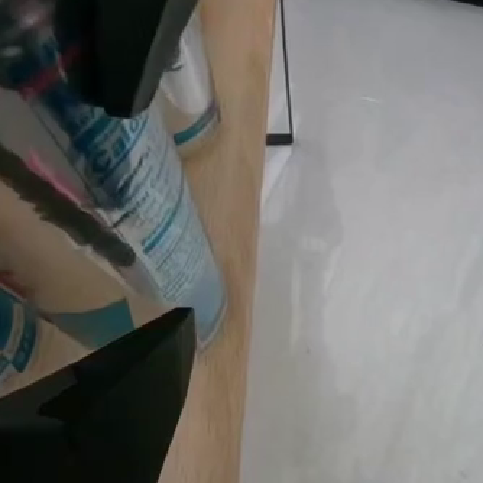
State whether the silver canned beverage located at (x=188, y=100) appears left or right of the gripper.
left
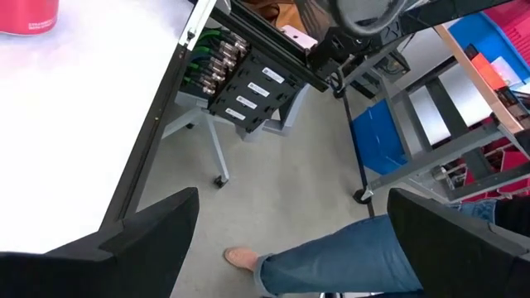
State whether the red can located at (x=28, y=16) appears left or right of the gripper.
left
